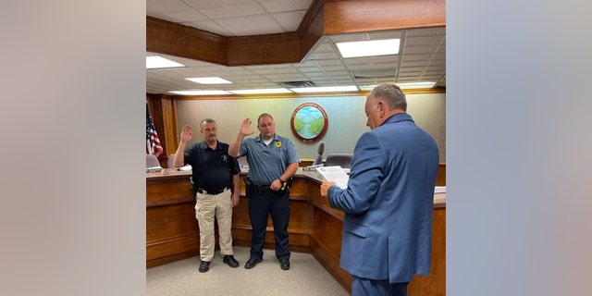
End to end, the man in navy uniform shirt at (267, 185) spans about 170 cm.
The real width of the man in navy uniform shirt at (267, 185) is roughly 46 cm.
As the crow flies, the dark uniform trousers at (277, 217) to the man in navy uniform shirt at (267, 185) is 38 cm.
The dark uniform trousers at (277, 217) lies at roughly 434 cm from the camera.
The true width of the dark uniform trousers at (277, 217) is 41 cm.
